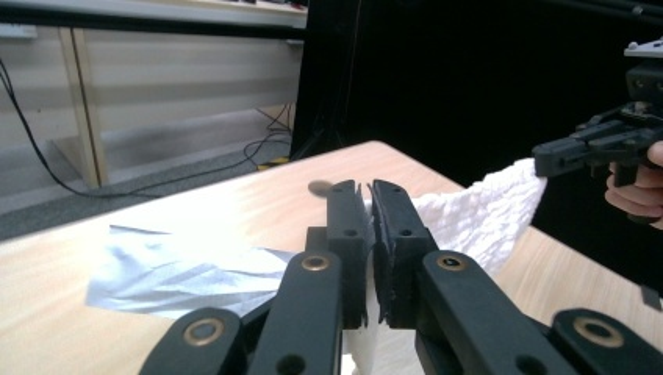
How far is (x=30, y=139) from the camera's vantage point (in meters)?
1.113

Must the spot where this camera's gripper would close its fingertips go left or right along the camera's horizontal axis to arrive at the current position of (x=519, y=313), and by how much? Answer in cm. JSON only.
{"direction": "right", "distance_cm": 2.2}

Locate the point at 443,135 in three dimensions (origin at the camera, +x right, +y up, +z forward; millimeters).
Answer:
(379, 179, 1153)

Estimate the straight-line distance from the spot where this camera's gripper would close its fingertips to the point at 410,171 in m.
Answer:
0.557

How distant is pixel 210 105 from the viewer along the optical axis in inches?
61.53

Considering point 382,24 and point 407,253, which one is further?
point 382,24

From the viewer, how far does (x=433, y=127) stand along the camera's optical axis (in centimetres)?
116.9

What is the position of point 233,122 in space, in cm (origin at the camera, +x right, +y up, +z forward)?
(-60.0, 39.9, 207.6)

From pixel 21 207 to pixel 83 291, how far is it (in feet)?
4.000

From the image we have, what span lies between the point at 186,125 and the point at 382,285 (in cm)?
204.3

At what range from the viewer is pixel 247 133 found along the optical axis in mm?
2021

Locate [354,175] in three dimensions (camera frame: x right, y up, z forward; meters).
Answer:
(0.039, 0.021, 0.588)

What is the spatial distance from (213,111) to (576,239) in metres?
1.496

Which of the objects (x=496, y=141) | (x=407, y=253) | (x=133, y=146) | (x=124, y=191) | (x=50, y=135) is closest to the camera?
(x=407, y=253)

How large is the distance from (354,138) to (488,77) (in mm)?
566

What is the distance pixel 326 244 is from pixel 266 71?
1749 millimetres

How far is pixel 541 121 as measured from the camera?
953mm

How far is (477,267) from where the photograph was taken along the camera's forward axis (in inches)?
2.73

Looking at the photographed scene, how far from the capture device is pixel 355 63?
51.54 inches

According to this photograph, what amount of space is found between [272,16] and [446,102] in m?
0.779

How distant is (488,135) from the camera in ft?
3.463

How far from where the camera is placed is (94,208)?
1.262m

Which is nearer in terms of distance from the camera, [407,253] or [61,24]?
[407,253]

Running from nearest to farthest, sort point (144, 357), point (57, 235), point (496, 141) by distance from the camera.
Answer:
point (144, 357), point (57, 235), point (496, 141)

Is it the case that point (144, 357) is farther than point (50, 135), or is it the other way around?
point (50, 135)

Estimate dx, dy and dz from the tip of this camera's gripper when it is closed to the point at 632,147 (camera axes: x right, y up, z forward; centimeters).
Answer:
(23.3, 4.0, 15.8)

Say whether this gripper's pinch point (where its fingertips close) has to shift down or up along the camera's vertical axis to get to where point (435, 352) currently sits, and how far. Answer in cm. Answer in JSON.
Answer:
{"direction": "down", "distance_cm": 2.7}
